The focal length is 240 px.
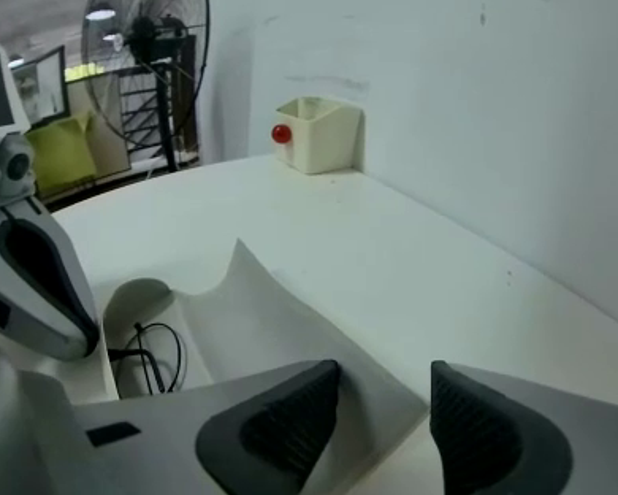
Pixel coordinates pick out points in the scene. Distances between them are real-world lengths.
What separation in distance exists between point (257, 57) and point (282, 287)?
2.395ft

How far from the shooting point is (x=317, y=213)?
0.953 ft

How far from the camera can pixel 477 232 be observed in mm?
258

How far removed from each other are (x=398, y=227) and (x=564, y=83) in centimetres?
24.8

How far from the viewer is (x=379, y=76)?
31.1 centimetres

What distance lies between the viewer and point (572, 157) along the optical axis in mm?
137

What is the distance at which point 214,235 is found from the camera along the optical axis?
0.838 feet

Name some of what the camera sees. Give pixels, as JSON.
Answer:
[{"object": "raised lid", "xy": [268, 313]}]

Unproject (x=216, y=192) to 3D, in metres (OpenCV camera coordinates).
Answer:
(-0.127, -0.072, 0.328)

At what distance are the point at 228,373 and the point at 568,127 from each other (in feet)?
1.21

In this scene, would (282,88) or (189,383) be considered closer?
(189,383)

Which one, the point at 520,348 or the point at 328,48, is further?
the point at 328,48

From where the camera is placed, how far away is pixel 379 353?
0.15 metres

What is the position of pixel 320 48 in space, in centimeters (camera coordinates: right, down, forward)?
(0.0, -38.8, 39.6)

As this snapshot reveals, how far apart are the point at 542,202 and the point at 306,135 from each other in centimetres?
33.0

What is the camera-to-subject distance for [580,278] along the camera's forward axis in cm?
15.7

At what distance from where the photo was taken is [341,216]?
0.933ft
